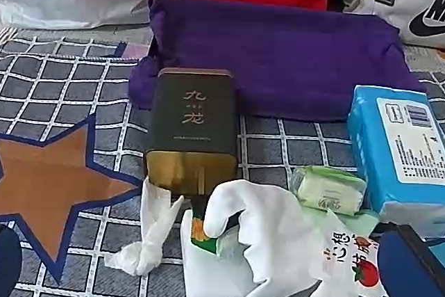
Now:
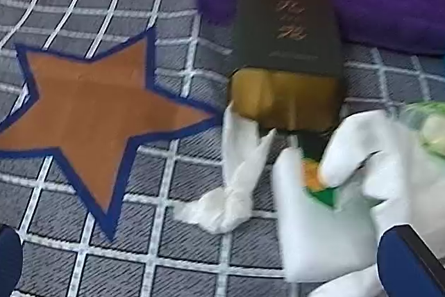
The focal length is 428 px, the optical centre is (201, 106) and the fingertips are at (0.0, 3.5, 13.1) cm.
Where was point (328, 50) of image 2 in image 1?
[222, 131]
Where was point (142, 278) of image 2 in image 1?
out of view
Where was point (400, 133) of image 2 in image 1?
[268, 194]
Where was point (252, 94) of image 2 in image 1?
[167, 168]
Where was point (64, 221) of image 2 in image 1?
[23, 269]
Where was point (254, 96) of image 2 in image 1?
[169, 170]
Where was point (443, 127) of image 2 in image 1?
[316, 186]
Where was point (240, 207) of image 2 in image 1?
[150, 256]
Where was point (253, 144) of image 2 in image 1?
[166, 207]
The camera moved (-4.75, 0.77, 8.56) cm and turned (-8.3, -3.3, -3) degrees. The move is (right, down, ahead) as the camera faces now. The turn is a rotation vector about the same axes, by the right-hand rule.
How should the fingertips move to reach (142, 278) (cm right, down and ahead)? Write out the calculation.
Same point in image 1: out of view, so can't triangulate
Depth by eye: about 23.6 cm
Right of the camera: about -3.4 cm
Down from the camera: about 10.1 cm
From the fingertips = (right, down, depth) - fingertips = (-3.4, 10.1, 23.6) - (0.0, 3.5, 13.1) = (-3.4, 6.6, 10.5) cm
Between the fingers? no
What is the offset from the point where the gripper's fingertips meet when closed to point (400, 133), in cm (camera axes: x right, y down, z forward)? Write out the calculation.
Same point in image 1: (268, 194)
Lens distortion: too large to triangulate
Depth by eye: about 21.5 cm
Right of the camera: about 10.9 cm
Down from the camera: about 1.5 cm
From the fingertips = (right, down, depth) - fingertips = (10.9, 1.5, 21.5) - (0.0, 3.5, 13.1) = (10.9, -2.0, 8.4) cm
Between the fingers? no
